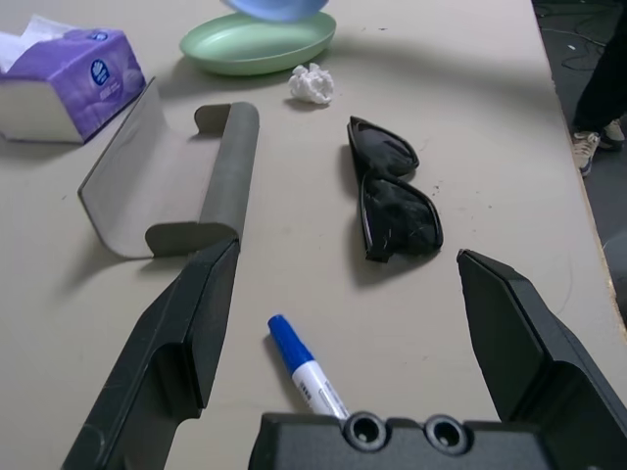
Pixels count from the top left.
1. Which sits closer to the camera, the spot at pixel <585, 405> or the spot at pixel <56, 36>, in this frame? Reply in plain English.
Should be the spot at pixel <585, 405>.
2. Please report how much more distance separates the camera from the blue-capped marker at <303, 364> than from the spot at pixel <560, 422>. Reply in plain English.
Something like 10.1 cm.
3. How far away from the viewer does the spot at pixel <327, 66> sit? Reply in plain English.
Roughly 44.4 cm from the viewpoint.
4. Depth of the spot at pixel <446, 211> from the viewer? Reply in plain English.
Roughly 26.7 cm.
5. Estimate the true distance between the blue-capped marker at <303, 364> and the spot at pixel <610, 419>. Reply in plain English.
About 13.0 cm apart.
